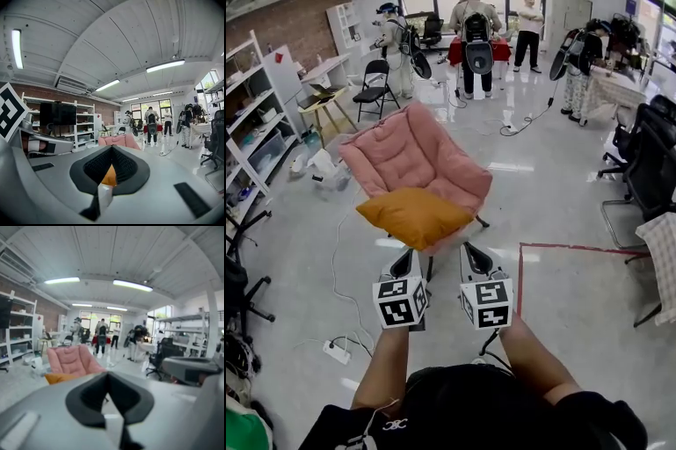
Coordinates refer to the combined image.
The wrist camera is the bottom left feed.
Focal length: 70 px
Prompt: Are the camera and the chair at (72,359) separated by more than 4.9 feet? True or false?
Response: False

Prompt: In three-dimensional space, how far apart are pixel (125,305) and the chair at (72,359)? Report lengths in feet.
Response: 12.8 feet

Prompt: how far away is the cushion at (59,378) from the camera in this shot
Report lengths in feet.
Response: 1.4 feet

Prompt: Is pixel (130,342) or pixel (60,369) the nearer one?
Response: Pixel (60,369)

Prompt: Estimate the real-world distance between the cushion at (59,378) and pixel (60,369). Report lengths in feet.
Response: 1.2 feet

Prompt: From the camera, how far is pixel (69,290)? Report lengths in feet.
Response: 9.2 feet

